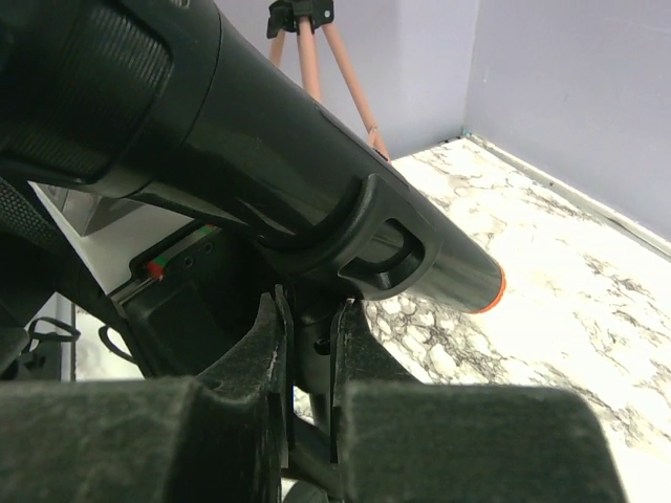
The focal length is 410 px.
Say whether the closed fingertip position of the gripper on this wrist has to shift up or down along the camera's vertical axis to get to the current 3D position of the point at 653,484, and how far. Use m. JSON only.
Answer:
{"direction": "down", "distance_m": 0.171}

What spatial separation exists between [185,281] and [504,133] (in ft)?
2.442

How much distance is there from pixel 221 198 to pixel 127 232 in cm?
7.7

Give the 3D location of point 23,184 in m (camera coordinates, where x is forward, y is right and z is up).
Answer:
(0.166, -0.129, 0.028)

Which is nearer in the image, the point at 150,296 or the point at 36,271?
the point at 150,296

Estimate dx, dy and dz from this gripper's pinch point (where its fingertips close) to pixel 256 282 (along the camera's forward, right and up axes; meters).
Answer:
(0.036, -0.031, 0.007)

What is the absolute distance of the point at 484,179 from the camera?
68.5cm

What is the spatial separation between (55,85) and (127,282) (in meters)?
0.098

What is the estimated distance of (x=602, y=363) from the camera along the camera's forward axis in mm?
421

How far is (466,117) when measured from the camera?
831 mm

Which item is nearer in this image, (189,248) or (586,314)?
(189,248)

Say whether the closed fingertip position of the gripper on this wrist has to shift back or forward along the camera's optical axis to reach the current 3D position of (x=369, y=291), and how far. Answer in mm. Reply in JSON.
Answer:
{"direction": "back", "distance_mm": 26}

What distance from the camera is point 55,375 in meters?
0.448

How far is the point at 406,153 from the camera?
82.2 centimetres

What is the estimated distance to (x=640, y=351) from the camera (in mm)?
427

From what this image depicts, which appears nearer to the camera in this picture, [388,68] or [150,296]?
[150,296]

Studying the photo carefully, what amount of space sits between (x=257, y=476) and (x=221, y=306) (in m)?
0.115

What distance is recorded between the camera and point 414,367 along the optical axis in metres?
0.433

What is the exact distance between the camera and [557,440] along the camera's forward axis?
32 mm

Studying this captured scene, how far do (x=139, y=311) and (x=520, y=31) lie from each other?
2.407 ft

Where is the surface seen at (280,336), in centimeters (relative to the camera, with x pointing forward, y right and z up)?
(10.4, -1.5, -2.1)

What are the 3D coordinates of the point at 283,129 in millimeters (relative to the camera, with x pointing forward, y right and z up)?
(87, -12, 27)

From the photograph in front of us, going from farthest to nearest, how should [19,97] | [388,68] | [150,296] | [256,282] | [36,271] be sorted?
[388,68], [36,271], [256,282], [150,296], [19,97]

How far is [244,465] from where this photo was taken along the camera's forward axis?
5.6 centimetres

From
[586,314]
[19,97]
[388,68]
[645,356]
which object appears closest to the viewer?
[19,97]

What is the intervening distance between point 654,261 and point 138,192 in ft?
2.058

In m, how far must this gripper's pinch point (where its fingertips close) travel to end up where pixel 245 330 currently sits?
0.053
